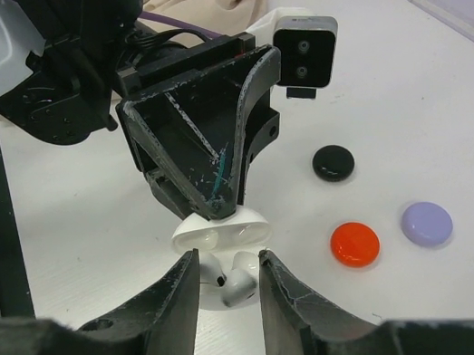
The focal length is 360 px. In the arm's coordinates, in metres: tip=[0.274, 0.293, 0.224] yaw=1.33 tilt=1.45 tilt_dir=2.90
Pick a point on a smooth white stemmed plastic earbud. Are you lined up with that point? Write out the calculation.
Smooth white stemmed plastic earbud: at (240, 285)
Going straight down, the gripper lands at: (231, 270)
Offset right in the picture: about 0.004 m
Offset up in the picture: about -0.008 m
Picture right, in the arm's axes = (cos(yaw), sin(yaw)) = (cos(1.33), sin(1.33)) = (0.238, 0.971)
Picture up, in the arm's axes = (-sin(yaw), cos(yaw)) = (-0.971, 0.238)
Move = offset right * picture right + offset up * picture up = 0.004 * (0.238, 0.971) + (-0.008) * (-0.971, 0.238) = (0.009, 0.002) m
New position = tip + move = (0.274, 0.293) + (0.009, 0.002) = (0.283, 0.295) m
Length of the move = sqrt(0.009^2 + 0.002^2) = 0.009 m
Lined up (within 0.02 m)? 0.009 < 0.02, so yes
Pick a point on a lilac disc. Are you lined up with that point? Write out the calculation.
Lilac disc: at (426, 224)
Going straight down, the gripper lands at: (231, 270)
Offset right in the picture: about 0.190 m
Offset up in the picture: about 0.121 m
Picture right, in the arm's axes = (cos(yaw), sin(yaw)) = (cos(1.33), sin(1.33)) = (0.238, 0.971)
Picture up, in the arm's axes = (-sin(yaw), cos(yaw)) = (-0.971, 0.238)
Move = offset right * picture right + offset up * picture up = 0.190 * (0.238, 0.971) + 0.121 * (-0.971, 0.238) = (-0.072, 0.213) m
New position = tip + move = (0.274, 0.293) + (-0.072, 0.213) = (0.202, 0.506) m
Length of the move = sqrt((-0.072)^2 + 0.213^2) = 0.225 m
Lined up (within 0.02 m)? 0.225 >= 0.02, so no
